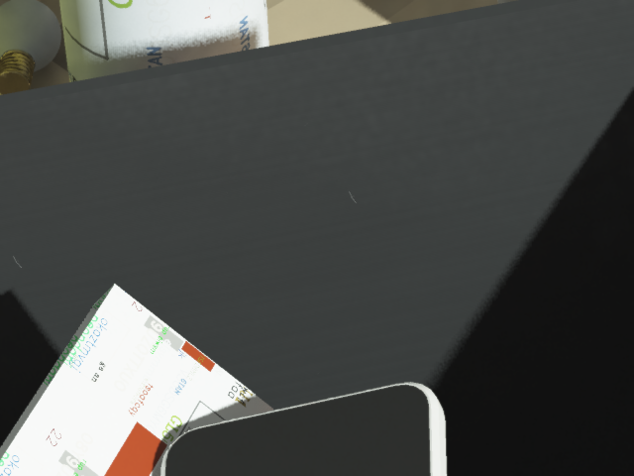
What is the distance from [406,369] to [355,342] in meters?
0.022

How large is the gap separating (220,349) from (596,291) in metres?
0.117

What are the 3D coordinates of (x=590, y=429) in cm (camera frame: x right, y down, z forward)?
(8.7, 6.1, 85.8)

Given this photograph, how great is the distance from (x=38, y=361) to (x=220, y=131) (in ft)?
0.305

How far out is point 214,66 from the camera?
0.725m

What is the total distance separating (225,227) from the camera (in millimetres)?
764

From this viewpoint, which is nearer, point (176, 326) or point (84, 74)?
point (176, 326)

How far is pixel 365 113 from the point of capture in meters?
0.749

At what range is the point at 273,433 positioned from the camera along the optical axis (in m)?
0.676

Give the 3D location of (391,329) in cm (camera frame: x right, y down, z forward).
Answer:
(2.2, 2.7, 80.6)

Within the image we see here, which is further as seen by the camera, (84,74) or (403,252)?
(84,74)

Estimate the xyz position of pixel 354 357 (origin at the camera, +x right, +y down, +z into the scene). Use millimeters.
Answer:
(11, 36, 810)

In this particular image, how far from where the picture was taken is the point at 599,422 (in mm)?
857

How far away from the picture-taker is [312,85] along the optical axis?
0.738 m

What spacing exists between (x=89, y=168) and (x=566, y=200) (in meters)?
0.145

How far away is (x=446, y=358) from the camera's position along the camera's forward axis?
0.820m

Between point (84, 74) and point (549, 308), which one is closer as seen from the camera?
point (549, 308)

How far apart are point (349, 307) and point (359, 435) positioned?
0.134 meters

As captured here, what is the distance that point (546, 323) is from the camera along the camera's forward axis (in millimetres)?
821

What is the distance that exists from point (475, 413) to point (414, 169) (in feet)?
0.347

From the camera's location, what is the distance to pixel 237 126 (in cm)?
74.1
